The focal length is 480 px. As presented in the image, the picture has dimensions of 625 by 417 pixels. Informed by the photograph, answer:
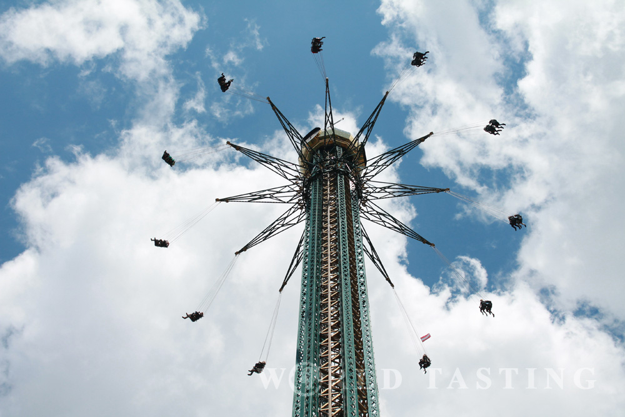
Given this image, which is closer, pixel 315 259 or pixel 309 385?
pixel 309 385

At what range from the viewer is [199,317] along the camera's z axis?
34375 millimetres

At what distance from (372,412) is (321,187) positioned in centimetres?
1746

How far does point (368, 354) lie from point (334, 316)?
2936mm

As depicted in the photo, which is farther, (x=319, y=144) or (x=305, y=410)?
(x=319, y=144)

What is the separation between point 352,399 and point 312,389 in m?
2.29

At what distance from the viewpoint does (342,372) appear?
81.7 ft

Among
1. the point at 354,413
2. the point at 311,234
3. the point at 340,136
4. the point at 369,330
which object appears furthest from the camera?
the point at 340,136

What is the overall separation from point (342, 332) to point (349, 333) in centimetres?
38

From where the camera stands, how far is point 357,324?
28125 mm

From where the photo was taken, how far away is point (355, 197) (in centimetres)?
3753

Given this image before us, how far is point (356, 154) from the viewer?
39000 millimetres

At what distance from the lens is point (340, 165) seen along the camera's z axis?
3831cm

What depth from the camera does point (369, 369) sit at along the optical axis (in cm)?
2558

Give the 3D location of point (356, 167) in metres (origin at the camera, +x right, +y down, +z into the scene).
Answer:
(3.66, -3.37, 39.50)

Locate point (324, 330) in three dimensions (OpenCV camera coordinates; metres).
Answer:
(0.70, 6.97, 27.20)

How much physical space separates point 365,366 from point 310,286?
6.22 m

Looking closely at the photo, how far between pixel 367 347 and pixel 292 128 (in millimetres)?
19746

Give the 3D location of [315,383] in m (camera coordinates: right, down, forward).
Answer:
(0.18, 9.20, 25.02)

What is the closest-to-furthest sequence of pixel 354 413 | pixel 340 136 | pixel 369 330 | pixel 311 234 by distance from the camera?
pixel 354 413 < pixel 369 330 < pixel 311 234 < pixel 340 136

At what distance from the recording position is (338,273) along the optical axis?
29516 mm

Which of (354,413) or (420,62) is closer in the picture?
(354,413)

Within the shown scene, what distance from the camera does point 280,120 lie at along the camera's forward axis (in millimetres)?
38781
